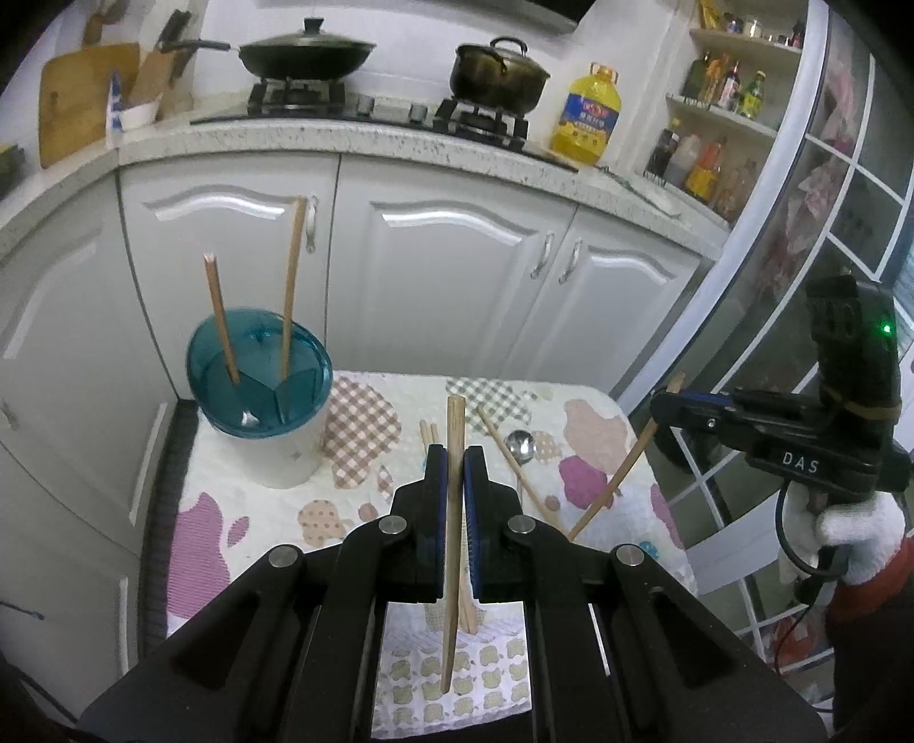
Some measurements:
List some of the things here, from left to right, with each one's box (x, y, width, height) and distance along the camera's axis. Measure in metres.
- teal and white container: [186, 309, 146, 180], 0.277 m
- black gas stove: [191, 80, 387, 92], 0.689 m
- metal spoon: [504, 429, 31, 72], 0.405 m
- yellow oil bottle: [550, 63, 71, 102], 0.775 m
- glass sauce bottle: [646, 117, 35, 61], 0.892 m
- glass sauce bottle: [685, 136, 42, 68], 0.807 m

